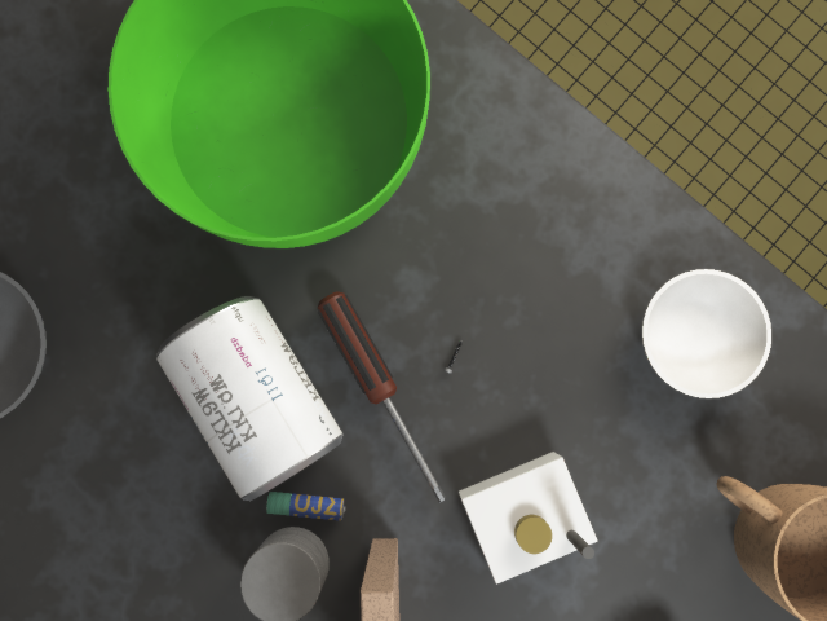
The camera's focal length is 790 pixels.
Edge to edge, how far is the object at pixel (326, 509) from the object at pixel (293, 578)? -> 8 mm
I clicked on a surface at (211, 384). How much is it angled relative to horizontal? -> 15 degrees
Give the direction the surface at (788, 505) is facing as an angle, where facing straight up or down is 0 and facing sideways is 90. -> 90 degrees
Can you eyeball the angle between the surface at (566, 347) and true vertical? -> 90 degrees
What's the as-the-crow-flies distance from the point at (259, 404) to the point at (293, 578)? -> 110 mm
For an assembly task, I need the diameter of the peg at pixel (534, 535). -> 22 mm
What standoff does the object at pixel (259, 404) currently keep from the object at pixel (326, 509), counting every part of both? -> 6 mm
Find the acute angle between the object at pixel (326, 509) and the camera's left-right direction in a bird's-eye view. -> 6 degrees
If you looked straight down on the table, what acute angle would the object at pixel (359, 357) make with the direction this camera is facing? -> 31 degrees
